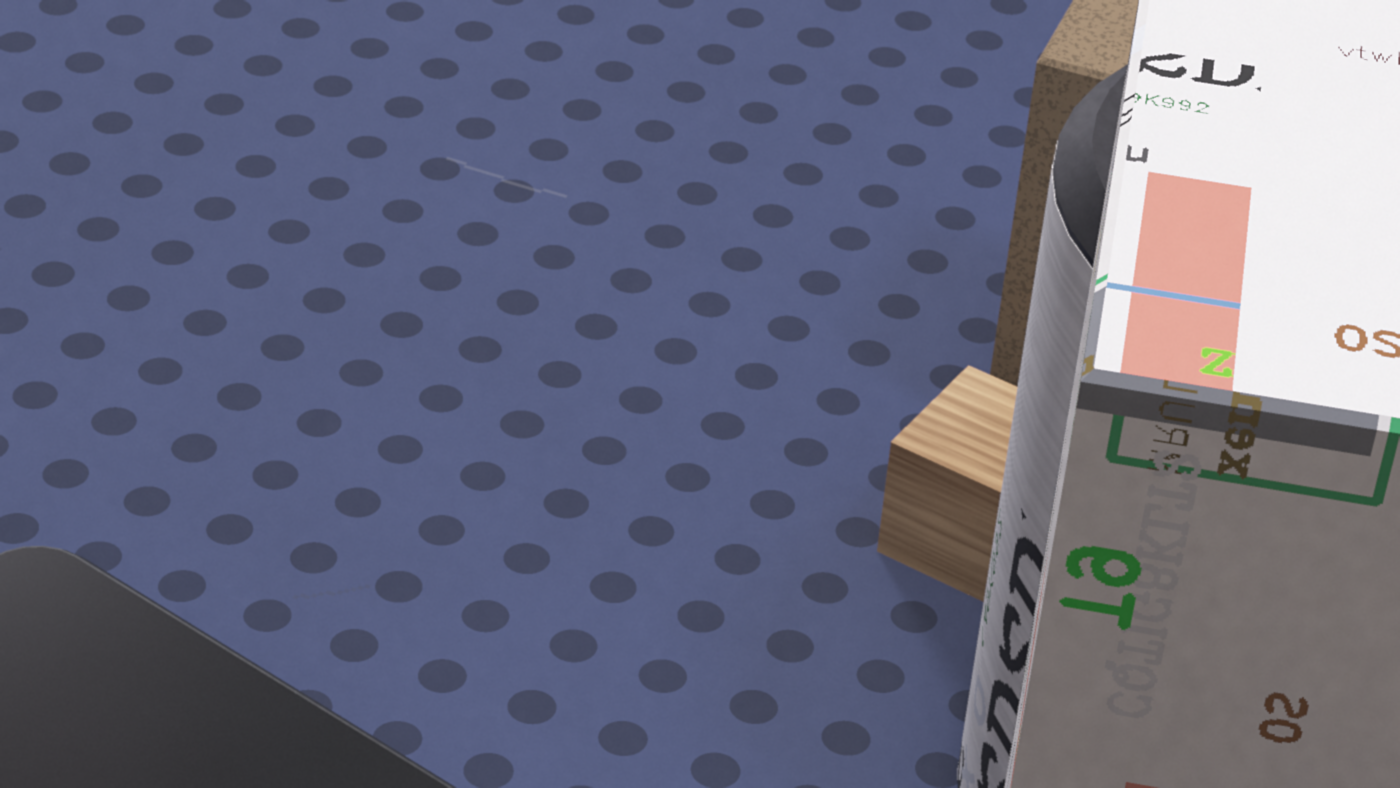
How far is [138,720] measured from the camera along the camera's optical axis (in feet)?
1.450

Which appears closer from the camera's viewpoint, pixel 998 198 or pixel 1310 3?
pixel 1310 3

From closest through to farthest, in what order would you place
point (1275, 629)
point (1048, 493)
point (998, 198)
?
point (1275, 629)
point (1048, 493)
point (998, 198)

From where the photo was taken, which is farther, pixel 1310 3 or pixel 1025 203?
pixel 1025 203

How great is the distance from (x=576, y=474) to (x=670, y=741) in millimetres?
59

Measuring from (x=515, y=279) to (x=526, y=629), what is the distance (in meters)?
0.084

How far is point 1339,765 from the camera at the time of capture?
0.255 metres

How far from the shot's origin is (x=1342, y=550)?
0.242 m

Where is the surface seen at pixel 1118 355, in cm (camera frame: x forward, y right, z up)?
(23.9, 3.0, 0.3)

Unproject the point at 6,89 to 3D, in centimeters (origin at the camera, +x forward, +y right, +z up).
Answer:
(57.2, -12.1, 5.3)

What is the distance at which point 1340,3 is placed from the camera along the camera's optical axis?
0.279m

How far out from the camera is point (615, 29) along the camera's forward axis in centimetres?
60.0

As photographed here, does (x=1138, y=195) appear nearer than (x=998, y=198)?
Yes

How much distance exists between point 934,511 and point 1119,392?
0.798 ft

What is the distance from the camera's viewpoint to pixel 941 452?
0.476 metres

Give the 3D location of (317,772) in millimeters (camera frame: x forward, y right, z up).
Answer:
(436, -51, -50)

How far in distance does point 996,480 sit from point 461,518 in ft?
0.266

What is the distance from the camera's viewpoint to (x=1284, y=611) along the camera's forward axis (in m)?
0.247

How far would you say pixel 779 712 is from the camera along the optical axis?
1.518 ft

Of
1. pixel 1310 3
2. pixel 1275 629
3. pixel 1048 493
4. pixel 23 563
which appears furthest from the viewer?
pixel 23 563

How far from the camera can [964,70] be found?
596mm

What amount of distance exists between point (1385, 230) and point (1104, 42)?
0.730 feet

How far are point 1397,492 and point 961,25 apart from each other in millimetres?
378
